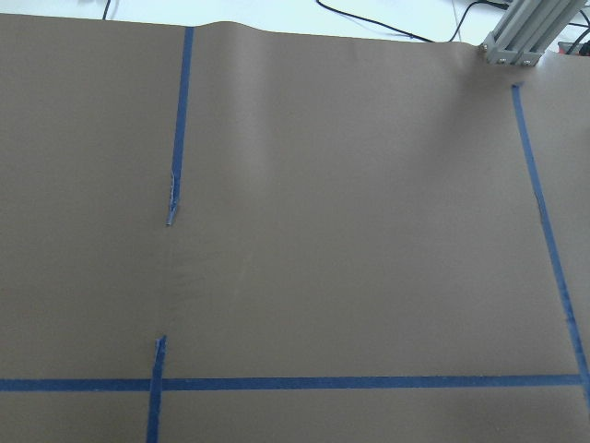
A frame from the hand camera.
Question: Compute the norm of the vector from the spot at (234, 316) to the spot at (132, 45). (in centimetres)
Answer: 33.2 centimetres

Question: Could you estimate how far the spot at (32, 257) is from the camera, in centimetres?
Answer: 39.6 centimetres

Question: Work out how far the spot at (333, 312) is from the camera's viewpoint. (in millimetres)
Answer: 406 millimetres

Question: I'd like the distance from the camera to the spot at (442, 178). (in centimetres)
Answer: 47.0 centimetres

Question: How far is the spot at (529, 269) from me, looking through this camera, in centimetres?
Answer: 44.2 centimetres

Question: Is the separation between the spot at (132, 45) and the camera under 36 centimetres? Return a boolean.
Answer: false

